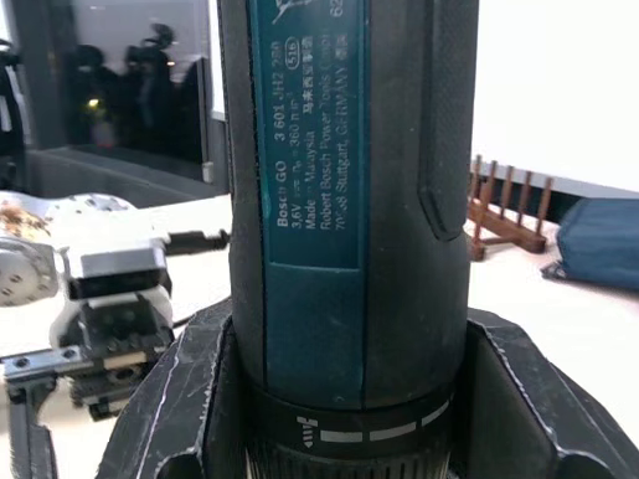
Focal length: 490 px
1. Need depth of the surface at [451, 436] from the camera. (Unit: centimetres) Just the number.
8.2
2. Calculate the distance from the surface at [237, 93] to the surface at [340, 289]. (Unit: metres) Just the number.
0.029
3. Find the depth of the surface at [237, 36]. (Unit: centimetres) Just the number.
6.3
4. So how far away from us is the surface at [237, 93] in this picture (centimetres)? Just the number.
6.4
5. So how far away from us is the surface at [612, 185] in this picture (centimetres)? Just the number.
81.9
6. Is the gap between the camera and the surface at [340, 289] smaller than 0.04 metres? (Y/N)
N.
